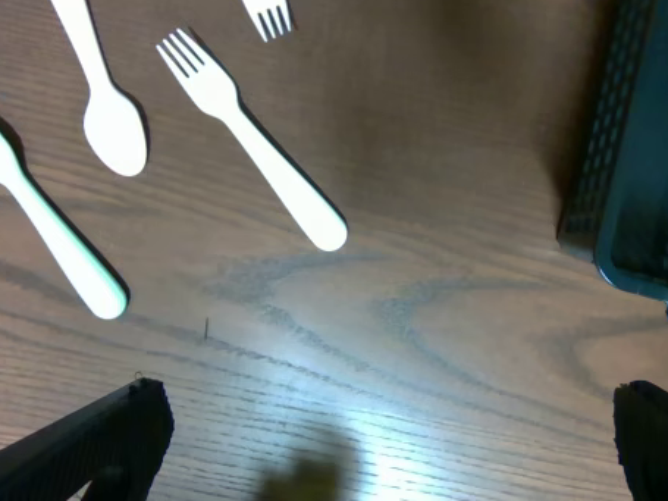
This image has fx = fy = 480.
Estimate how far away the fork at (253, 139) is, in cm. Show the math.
Actual size ≈ 16.7 cm
Endpoints: (168, 37), (341, 245)
Size in pixels = √((341 − 168)² + (245 − 37)²) = 271 px
Distance = focal length × actual size ÷ size in pixels = 480 × 16.7 ÷ 271 = 29.6 cm
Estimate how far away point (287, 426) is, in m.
0.30
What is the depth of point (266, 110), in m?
0.30
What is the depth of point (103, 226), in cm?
29.2
